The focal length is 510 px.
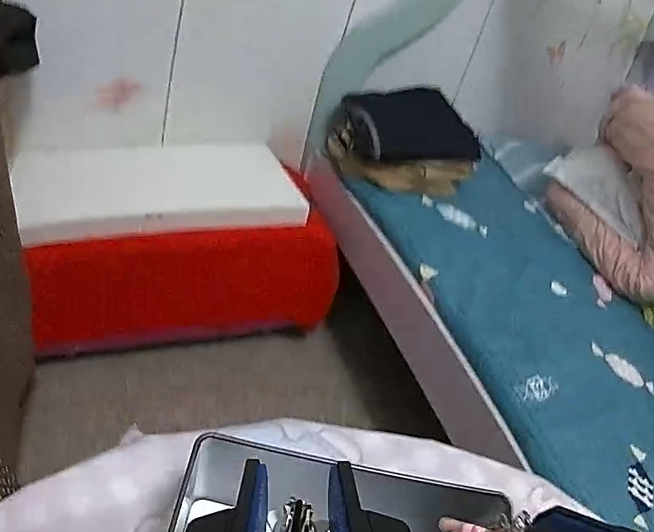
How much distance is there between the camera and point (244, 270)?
1077 millimetres

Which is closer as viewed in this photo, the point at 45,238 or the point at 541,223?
the point at 45,238

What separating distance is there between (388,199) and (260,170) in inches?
11.86

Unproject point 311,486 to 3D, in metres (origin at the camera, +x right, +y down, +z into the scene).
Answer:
(-0.006, 0.092, 0.200)

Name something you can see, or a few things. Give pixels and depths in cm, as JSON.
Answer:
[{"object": "silver metal tin", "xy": [205, 469], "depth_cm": 19.3}, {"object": "small silver trinket", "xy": [293, 528], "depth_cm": 11.6}, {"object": "teal cover", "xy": [587, 347], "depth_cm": 91.2}]

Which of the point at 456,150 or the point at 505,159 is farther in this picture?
the point at 505,159

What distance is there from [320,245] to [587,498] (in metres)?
0.740

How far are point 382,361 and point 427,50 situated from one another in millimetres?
847

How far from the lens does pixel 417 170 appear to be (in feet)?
3.759

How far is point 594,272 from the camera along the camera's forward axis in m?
1.161

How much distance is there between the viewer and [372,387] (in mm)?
1245

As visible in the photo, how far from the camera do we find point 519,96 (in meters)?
1.470

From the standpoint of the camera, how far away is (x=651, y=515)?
62.4cm

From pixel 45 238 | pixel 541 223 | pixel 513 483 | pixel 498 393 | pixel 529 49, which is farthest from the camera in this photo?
pixel 529 49

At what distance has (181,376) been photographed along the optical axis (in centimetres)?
112.6

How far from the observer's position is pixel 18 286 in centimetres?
78.5

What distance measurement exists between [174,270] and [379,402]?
1.931ft

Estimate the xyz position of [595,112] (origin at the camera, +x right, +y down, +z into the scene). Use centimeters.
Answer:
(97.4, -59.1, 161.5)
